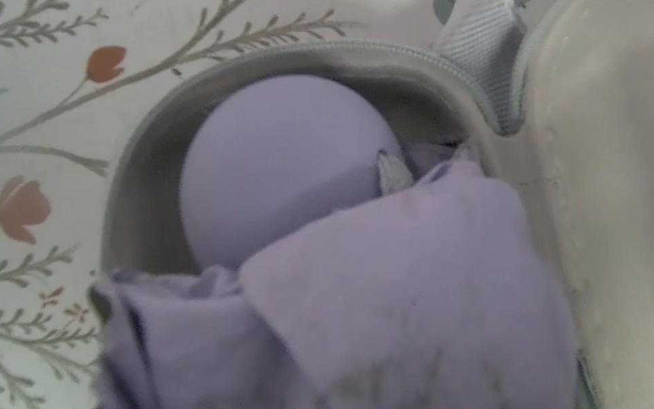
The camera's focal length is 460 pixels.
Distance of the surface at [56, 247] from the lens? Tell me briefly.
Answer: Roughly 131 millimeters.
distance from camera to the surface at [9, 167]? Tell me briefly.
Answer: The camera is 133 millimeters from the surface at [9, 167].
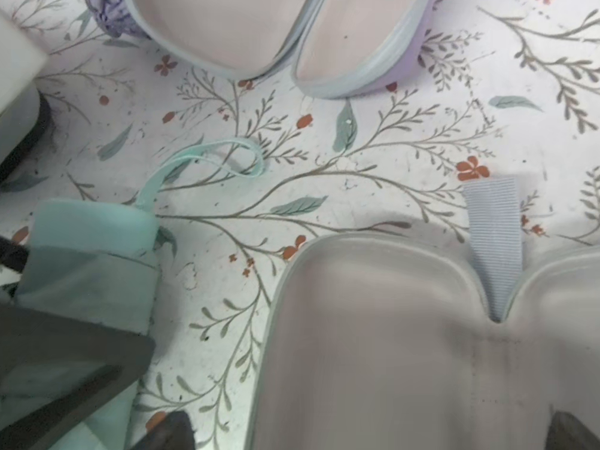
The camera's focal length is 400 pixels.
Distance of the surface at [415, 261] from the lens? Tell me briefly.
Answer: Roughly 173 millimeters.
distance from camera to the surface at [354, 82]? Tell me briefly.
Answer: The camera is 167 millimeters from the surface at [354, 82].
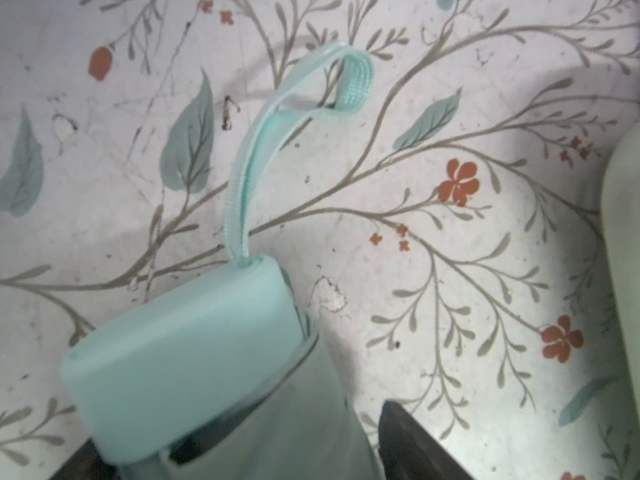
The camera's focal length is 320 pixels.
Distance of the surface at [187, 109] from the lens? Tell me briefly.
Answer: Roughly 84 millimeters.
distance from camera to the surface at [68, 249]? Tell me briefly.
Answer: The camera is 77 millimeters from the surface at [68, 249].
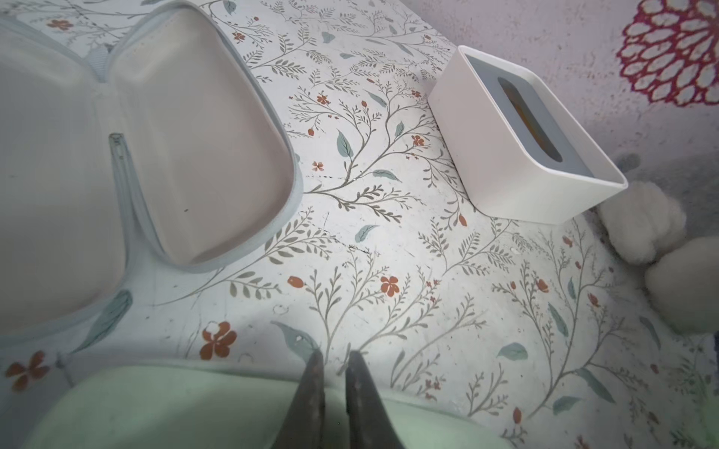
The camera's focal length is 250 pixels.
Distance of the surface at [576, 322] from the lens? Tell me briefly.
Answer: Roughly 198 millimeters.
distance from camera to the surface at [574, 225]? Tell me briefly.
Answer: The camera is 265 millimeters from the surface at [574, 225].
